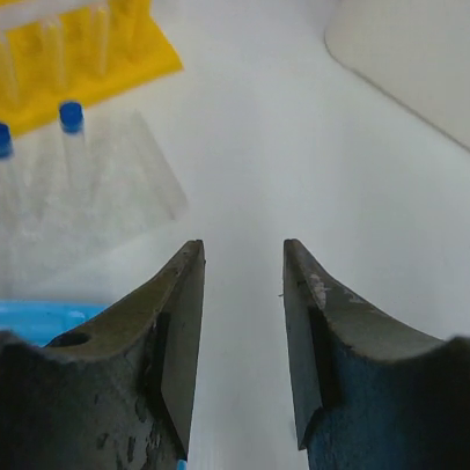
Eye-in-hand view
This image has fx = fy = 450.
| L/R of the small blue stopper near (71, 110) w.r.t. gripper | Left |
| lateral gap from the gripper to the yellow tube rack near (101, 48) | 10 cm to the left |
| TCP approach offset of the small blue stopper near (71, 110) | 12 cm |
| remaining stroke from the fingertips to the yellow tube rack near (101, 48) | 19 cm |
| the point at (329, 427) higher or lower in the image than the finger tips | Lower |
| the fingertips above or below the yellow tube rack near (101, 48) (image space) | Below |
